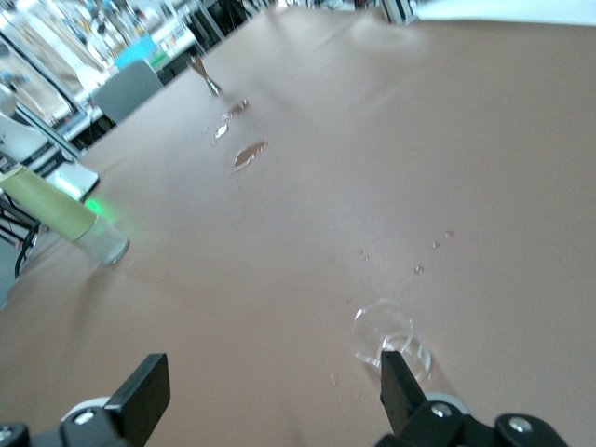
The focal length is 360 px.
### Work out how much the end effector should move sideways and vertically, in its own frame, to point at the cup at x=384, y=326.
The gripper should go 89 mm right and 53 mm down.

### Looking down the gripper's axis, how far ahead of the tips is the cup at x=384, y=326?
Close to 161 mm.

